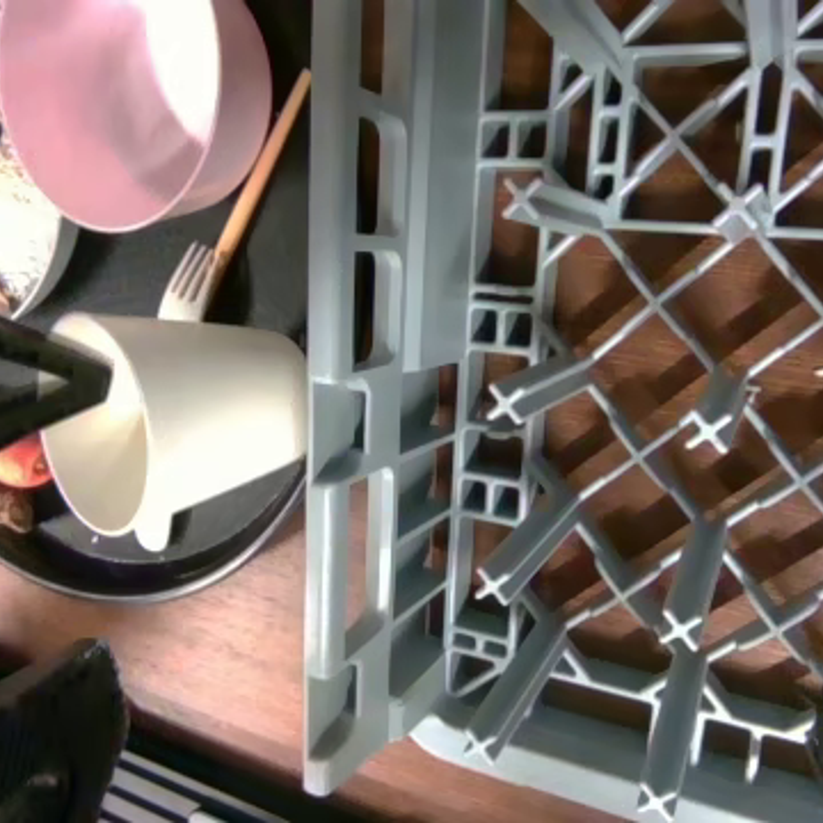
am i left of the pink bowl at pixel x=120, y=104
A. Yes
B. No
B. No
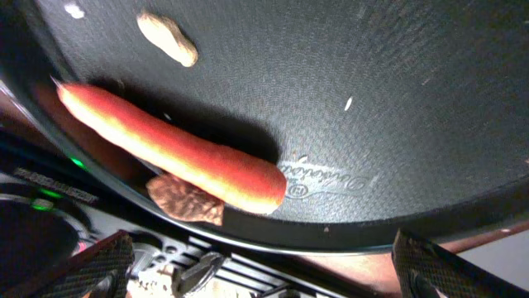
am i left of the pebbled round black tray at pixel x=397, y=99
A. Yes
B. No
A. Yes
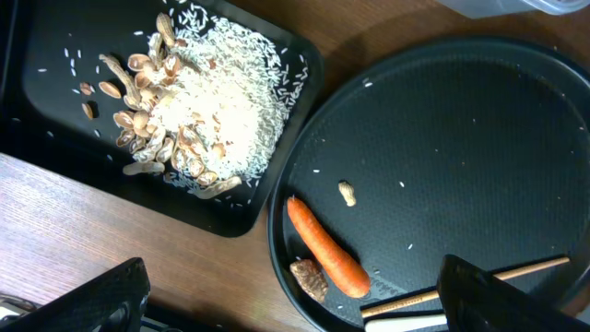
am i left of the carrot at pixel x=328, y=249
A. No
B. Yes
B. Yes
